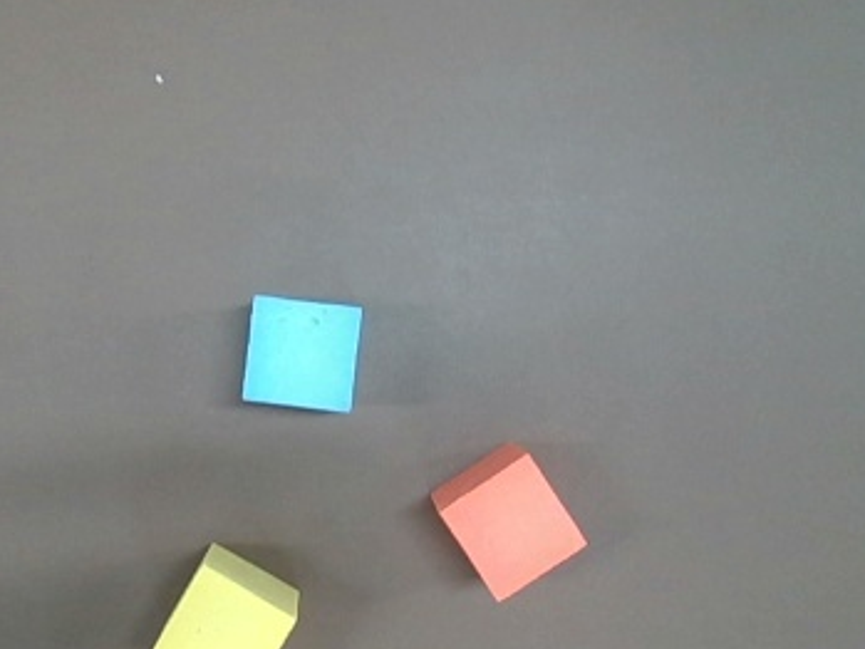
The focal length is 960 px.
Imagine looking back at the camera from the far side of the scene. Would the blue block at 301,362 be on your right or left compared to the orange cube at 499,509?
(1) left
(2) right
(2) right

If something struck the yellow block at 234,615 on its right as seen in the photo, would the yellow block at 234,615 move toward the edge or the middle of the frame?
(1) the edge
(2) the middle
(1) the edge

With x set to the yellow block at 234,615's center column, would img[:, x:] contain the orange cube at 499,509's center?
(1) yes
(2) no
(1) yes

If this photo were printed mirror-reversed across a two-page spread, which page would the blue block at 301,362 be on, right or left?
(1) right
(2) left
(1) right

